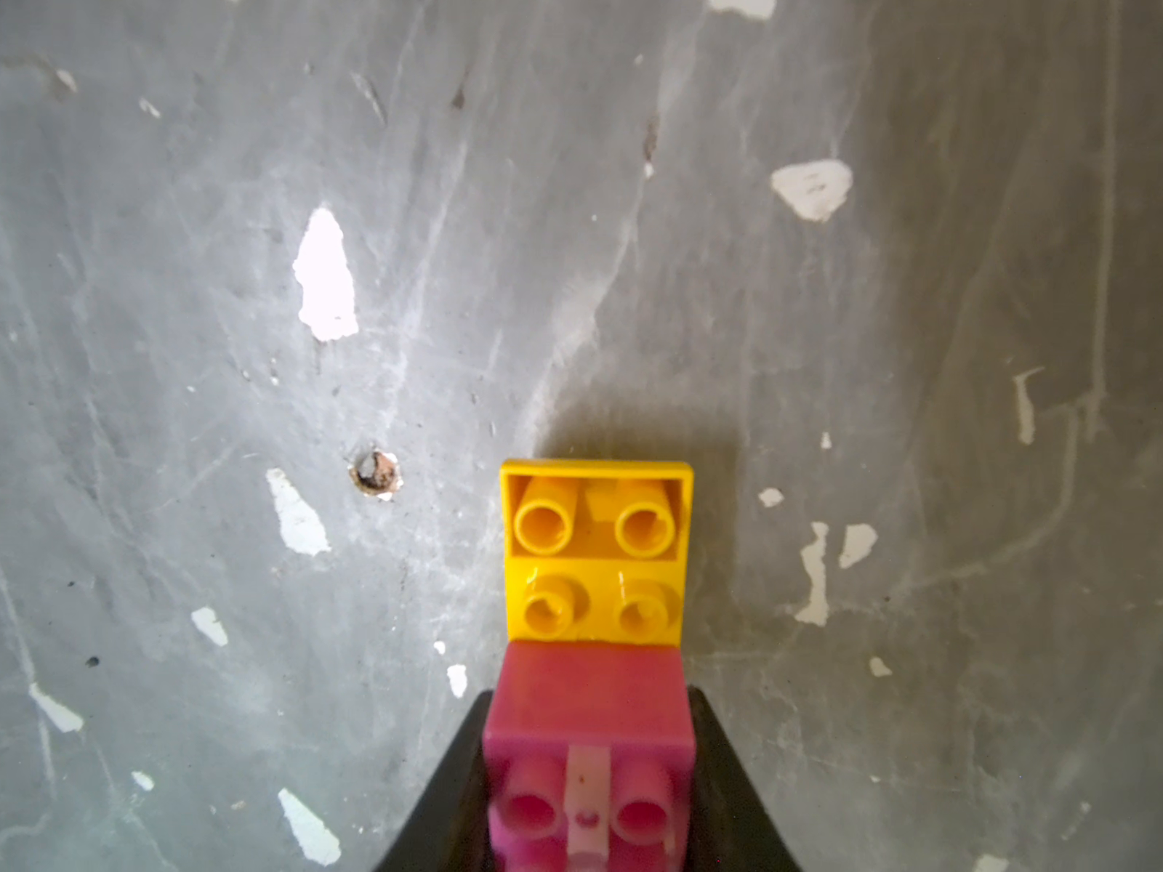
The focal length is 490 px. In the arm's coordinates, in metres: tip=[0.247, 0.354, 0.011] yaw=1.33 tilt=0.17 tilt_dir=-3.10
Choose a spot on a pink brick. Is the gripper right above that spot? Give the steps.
Pink brick: at (588, 755)
Spot straight below the gripper: (584, 719)
Offset right in the image ≈ 0.001 m
Offset up in the image ≈ 0.015 m (as if seen from straight overhead; perspective puts the point's pixel below the landing spot)
Image right, in the arm's axes = (cos(yaw), sin(yaw)) = (cos(1.33), sin(1.33)) = (0.238, 0.971)
Image up, in the arm's axes = (-sin(yaw), cos(yaw)) = (-0.971, 0.238)
Move = offset right × image right + offset up × image up = 0.001 × (0.238, 0.971) + 0.015 × (-0.971, 0.238) = (-0.014, 0.005) m
New position = tip + move = (0.247, 0.354) + (-0.014, 0.005) = (0.233, 0.359) m
Distance to move = √((-0.014)² + 0.005²) = 0.015 m
Lined up (within 0.02 m)? 0.015 < 0.02, so yes
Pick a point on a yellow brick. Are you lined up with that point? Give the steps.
Yellow brick: at (596, 558)
Spot straight below the gripper: (584, 719)
Offset right in the image ≈ 0.001 m
Offset up in the image ≈ 0.034 m
Image right, in the arm's axes = (cos(yaw), sin(yaw)) = (cos(1.33), sin(1.33)) = (0.238, 0.971)
Image up, in the arm's axes = (-sin(yaw), cos(yaw)) = (-0.971, 0.238)
Move = offset right × image right + offset up × image up = 0.001 × (0.238, 0.971) + 0.034 × (-0.971, 0.238) = (-0.033, 0.009) m
New position = tip + move = (0.247, 0.354) + (-0.033, 0.009) = (0.214, 0.363) m
Distance to move = √((-0.033)² + 0.009²) = 0.034 m
Lined up (within 0.02 m)? 0.034 ≥ 0.02, so no
